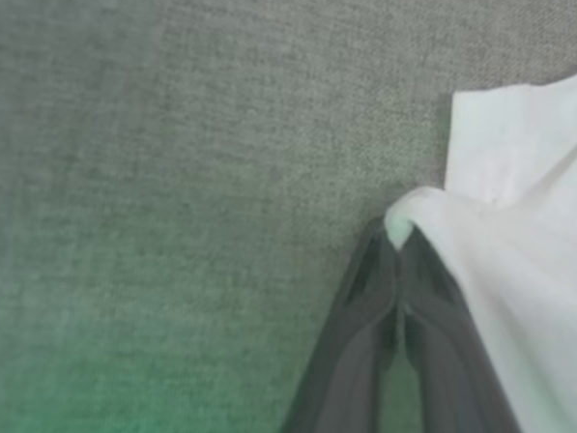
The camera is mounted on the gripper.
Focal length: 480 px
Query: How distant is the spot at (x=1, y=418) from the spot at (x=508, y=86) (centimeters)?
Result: It comes to 11.1 centimeters.
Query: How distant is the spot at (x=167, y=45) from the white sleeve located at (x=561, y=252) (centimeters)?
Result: It comes to 8.8 centimeters.
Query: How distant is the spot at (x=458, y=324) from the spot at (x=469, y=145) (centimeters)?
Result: It comes to 4.1 centimeters.
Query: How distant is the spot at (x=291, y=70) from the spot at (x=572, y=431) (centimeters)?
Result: It comes to 9.4 centimeters.
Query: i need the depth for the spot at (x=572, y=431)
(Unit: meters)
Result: That's 0.094 meters.
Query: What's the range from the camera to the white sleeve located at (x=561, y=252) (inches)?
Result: About 3.6 inches.
